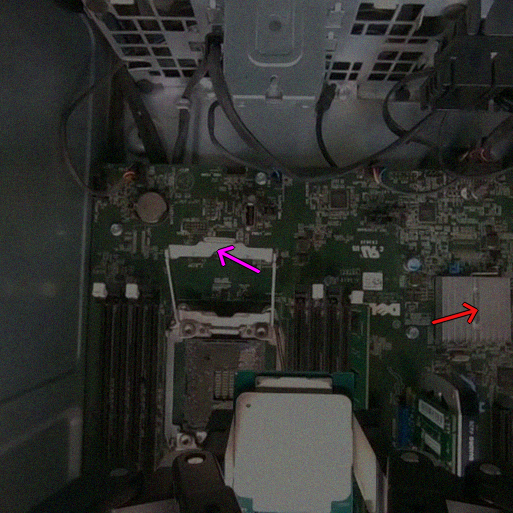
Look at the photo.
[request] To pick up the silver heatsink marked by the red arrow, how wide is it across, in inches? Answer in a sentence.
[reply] The silver heatsink marked by the red arrow is approximately 1.8in in width.
